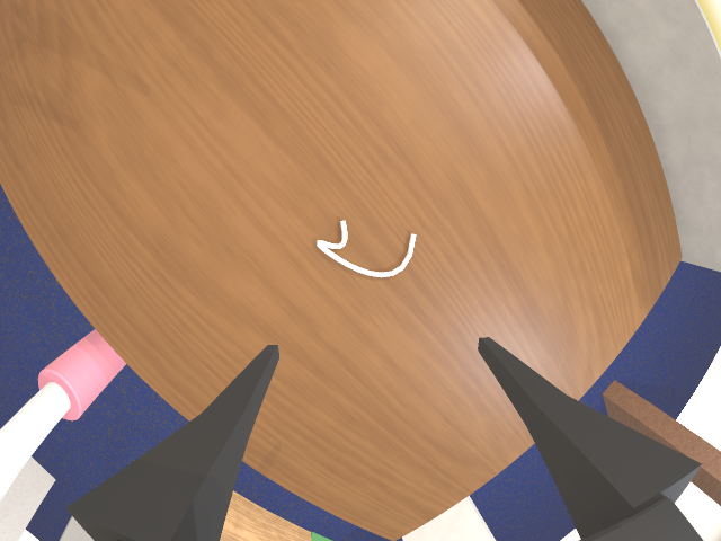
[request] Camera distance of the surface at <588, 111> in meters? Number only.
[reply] 0.363
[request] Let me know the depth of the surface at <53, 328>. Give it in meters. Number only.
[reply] 1.016
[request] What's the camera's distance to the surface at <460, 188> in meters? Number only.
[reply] 0.355
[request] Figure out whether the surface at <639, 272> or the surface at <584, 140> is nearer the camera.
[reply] surface at <584, 140>
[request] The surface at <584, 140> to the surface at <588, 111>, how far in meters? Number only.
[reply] 0.053
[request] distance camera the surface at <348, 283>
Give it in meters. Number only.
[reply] 0.356
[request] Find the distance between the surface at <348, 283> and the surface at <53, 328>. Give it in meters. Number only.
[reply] 1.602
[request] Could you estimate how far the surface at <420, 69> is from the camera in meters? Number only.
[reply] 0.316
